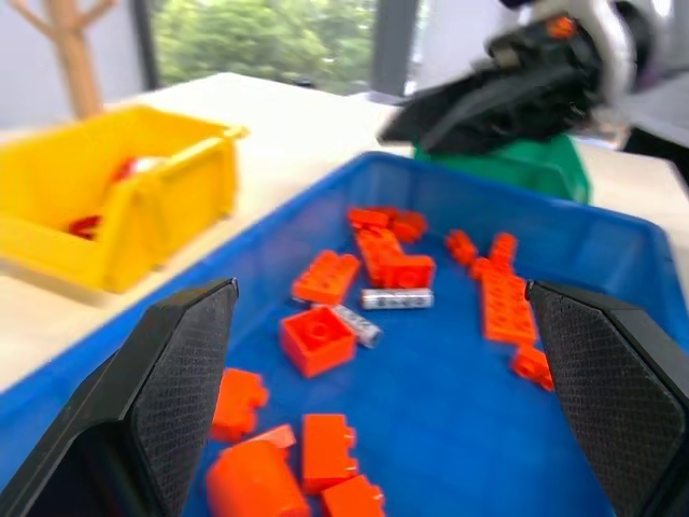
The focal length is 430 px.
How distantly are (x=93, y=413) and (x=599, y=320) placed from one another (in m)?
0.081

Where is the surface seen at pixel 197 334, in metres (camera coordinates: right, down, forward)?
(-0.027, 0.014, 0.078)

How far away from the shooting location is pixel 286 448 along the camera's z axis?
194 millimetres

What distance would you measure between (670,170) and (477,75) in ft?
1.734

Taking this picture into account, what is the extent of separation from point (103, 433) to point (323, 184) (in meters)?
0.261

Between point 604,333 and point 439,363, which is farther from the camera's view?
point 439,363

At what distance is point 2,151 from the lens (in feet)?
0.912

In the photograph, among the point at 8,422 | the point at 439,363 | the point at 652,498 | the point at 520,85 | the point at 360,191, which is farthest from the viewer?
the point at 360,191

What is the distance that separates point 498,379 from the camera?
0.241 metres

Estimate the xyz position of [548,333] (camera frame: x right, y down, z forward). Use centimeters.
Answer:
(4.5, 1.6, 9.4)

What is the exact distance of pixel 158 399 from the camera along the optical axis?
0.206ft

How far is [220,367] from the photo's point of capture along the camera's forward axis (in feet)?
0.292

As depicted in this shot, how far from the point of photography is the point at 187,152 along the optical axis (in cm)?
29.6

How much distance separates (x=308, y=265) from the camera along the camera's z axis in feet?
0.996

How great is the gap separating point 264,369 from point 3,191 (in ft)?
0.711

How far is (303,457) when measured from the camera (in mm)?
193

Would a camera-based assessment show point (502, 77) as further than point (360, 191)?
No

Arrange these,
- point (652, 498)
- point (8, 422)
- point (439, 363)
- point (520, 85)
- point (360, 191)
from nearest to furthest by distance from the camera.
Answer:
point (652, 498) → point (8, 422) → point (520, 85) → point (439, 363) → point (360, 191)

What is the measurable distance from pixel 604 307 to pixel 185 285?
0.176 meters

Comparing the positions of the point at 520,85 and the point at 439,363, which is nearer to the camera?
the point at 520,85

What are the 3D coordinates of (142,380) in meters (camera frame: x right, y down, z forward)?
(-0.029, 0.017, 0.060)

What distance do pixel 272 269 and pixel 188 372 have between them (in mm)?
193

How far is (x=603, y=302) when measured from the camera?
80 mm
